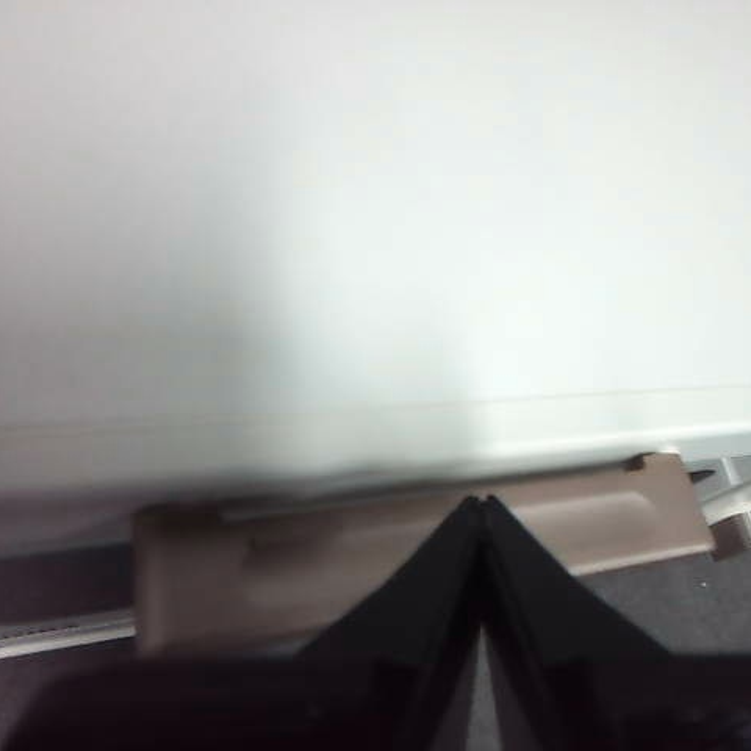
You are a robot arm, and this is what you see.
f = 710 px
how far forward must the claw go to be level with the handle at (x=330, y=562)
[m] 0.019 m
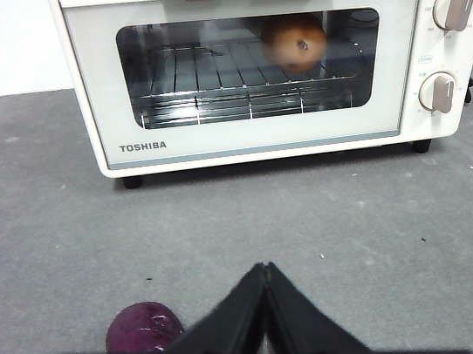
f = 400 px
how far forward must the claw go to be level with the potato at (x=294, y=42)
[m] 0.265 m
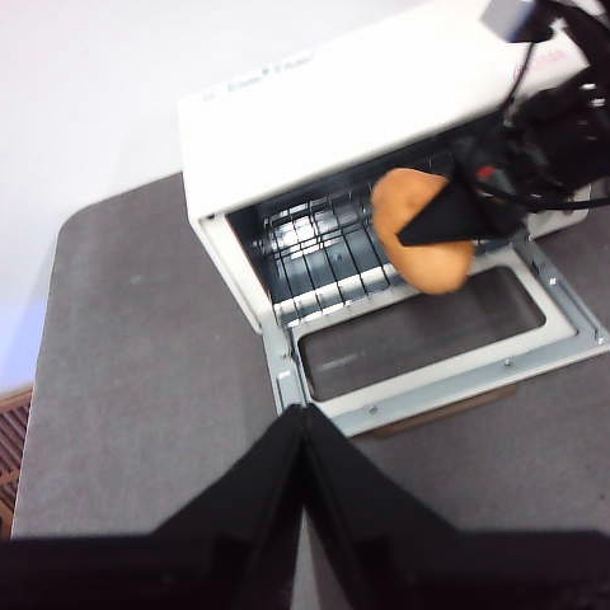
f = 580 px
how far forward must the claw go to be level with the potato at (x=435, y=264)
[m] 0.355 m
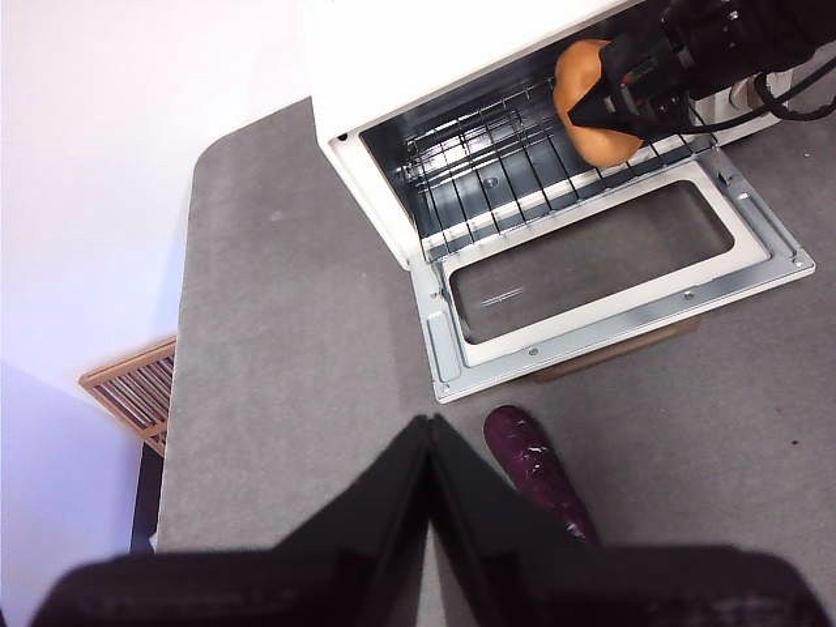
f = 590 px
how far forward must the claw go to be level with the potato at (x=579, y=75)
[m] 0.372 m
